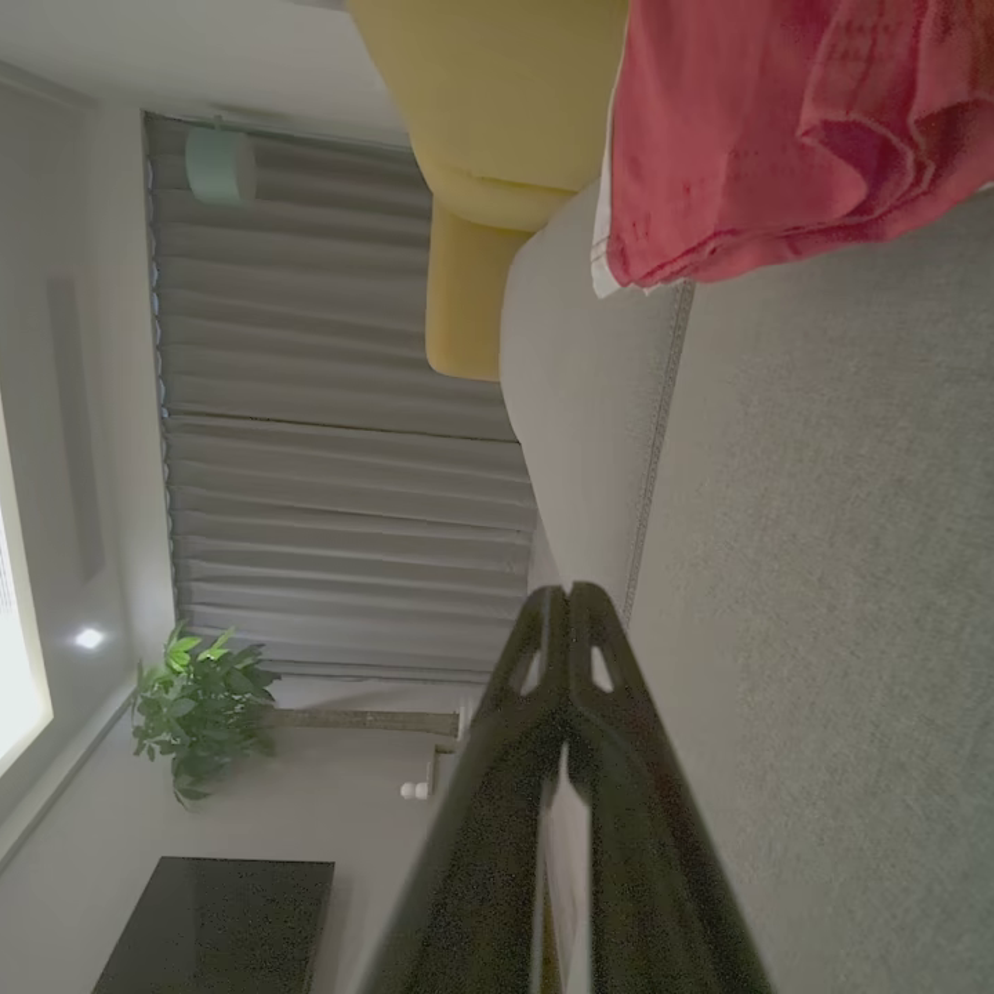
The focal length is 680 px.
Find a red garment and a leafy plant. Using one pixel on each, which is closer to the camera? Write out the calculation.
Red garment: pixel (819, 115), depth: about 12.7 cm
Leafy plant: pixel (200, 706), depth: about 342.4 cm
Compare the depths: 12.7 < 342.4
Closer: red garment
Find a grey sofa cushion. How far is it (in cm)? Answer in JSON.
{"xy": [598, 405], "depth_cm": 68.6}
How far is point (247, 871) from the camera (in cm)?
278.1
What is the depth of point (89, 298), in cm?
311.5
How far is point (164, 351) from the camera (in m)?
3.426
